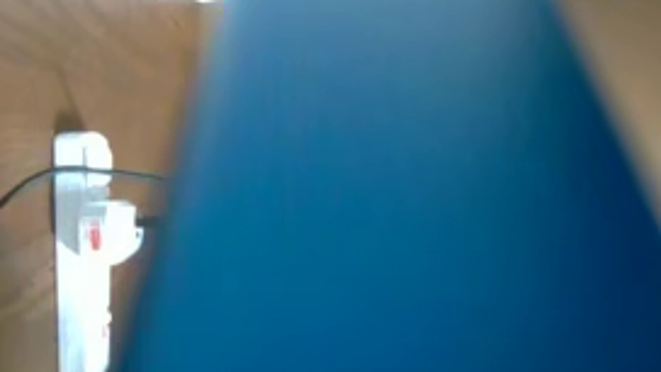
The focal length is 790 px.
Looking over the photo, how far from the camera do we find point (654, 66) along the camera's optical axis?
0.961m

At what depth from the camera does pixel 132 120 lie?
848mm

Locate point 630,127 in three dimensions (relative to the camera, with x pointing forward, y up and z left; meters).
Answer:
(0.969, 0.072, -0.372)

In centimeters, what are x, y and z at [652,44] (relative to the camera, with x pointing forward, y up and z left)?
(96.0, 17.4, -39.7)

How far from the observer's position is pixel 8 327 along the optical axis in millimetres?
577

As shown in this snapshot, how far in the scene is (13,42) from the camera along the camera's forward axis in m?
0.596

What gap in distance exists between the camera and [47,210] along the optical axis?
0.642 meters

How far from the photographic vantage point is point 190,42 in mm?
1069

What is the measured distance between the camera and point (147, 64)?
35.35 inches

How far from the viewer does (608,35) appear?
96.5 centimetres

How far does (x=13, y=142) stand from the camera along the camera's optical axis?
59.2 centimetres
